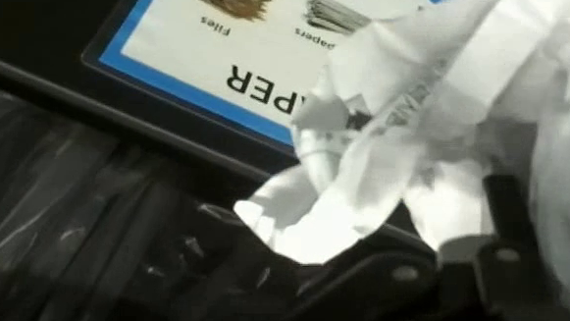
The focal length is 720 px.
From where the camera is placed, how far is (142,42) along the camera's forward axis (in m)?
0.39

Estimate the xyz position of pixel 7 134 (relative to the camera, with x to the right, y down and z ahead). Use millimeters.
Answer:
(-161, -16, 462)

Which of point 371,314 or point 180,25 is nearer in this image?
point 371,314

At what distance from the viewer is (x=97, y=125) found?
369 millimetres

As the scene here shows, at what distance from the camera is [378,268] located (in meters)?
0.12

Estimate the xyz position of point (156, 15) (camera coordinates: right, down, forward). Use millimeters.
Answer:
(-68, -80, 407)

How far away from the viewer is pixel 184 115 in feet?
1.23

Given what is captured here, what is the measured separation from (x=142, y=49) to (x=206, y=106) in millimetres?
45

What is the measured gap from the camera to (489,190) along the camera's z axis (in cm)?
15.4

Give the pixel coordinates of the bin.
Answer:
(64, 239)

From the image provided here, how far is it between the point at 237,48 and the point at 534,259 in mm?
313

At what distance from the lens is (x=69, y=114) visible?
368mm

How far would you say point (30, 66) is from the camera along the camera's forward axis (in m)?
0.36

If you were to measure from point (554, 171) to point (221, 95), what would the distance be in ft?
0.90

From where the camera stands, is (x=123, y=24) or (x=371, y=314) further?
(x=123, y=24)

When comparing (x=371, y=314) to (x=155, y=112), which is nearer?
(x=371, y=314)

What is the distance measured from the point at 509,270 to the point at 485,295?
10 millimetres

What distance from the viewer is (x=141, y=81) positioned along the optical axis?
377mm
